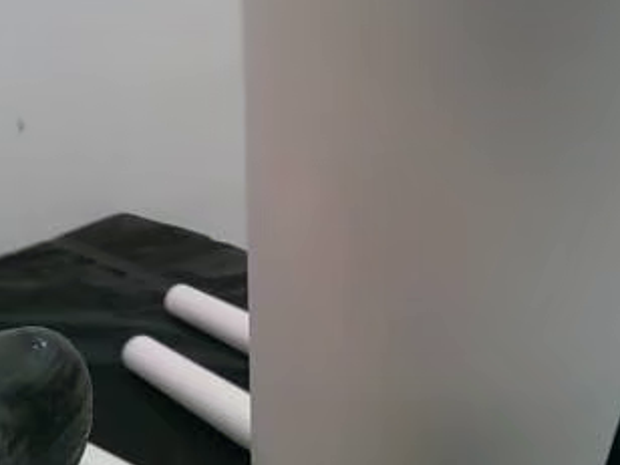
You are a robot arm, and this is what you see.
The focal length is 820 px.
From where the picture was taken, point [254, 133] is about 6 centimetres away.
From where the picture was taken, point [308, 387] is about 6 centimetres away.
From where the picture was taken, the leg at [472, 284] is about 6 centimetres away.
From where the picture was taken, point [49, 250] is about 75 centimetres away.
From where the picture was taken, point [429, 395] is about 6 centimetres away.
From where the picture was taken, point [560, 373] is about 6 centimetres away.
